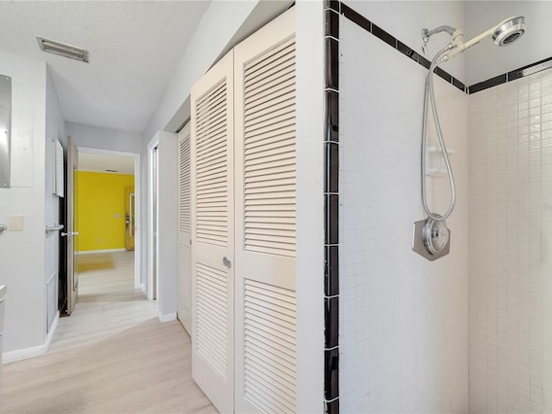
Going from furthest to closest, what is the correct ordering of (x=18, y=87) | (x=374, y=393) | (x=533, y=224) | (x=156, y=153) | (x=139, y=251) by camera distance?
1. (x=139, y=251)
2. (x=156, y=153)
3. (x=18, y=87)
4. (x=533, y=224)
5. (x=374, y=393)

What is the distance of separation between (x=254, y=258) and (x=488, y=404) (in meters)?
1.35

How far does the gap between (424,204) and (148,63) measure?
236 cm

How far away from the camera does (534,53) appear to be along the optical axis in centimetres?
121

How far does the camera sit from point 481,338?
1.37 m

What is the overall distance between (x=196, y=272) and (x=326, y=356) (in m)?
1.11

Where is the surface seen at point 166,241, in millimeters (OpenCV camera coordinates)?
(-1173, 368, 2803)

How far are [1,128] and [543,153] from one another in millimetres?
3356

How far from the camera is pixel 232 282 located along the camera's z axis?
1328mm

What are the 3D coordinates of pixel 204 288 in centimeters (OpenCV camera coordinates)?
(-44, 49, 161)

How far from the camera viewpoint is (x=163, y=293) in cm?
279

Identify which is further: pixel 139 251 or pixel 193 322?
pixel 139 251

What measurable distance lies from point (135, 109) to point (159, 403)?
3002 millimetres

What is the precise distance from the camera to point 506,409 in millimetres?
1285

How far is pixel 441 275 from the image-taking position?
1.23 meters

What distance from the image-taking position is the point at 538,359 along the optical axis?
1.21 metres

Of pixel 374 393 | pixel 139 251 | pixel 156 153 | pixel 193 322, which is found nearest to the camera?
pixel 374 393

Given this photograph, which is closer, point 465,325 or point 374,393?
point 374,393

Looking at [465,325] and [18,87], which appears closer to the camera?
[465,325]

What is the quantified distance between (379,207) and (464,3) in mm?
1310

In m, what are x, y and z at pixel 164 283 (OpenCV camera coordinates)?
(-1.19, 0.81, 2.80)

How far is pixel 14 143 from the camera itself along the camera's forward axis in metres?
2.01

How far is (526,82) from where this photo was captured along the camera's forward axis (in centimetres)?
123
